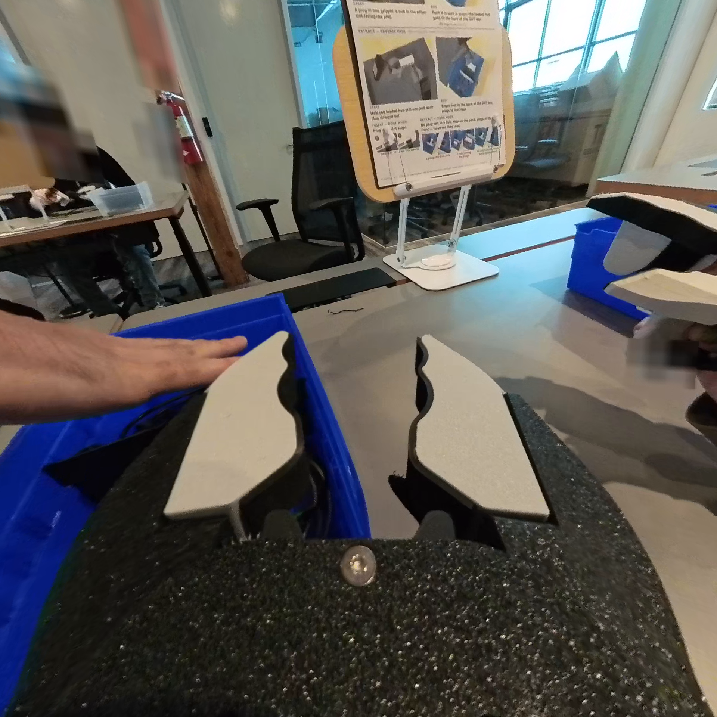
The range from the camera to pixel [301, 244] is 168 cm.
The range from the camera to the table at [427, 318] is 48 cm.
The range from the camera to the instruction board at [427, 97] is 49 cm.
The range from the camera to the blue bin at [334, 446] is 19 cm.
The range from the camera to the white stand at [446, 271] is 61 cm.
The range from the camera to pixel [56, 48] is 240 cm.
